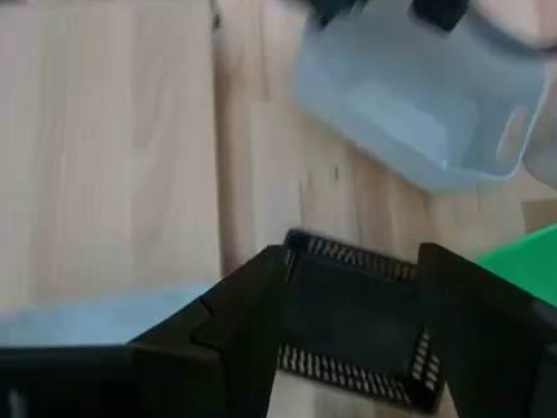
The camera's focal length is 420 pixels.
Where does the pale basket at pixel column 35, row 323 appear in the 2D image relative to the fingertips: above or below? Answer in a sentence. The pale basket at pixel column 35, row 323 appears below the fingertips in the 2D image.
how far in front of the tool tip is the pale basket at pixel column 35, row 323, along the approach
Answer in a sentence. The along-axis distance from the fingertips to the pale basket at pixel column 35, row 323 works out to 18.6 cm.
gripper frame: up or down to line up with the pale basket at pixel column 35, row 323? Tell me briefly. It's down in the gripper's frame.
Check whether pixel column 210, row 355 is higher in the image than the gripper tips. No.
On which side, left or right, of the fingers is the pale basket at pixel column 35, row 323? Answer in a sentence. The pale basket at pixel column 35, row 323 lies to the gripper's left.
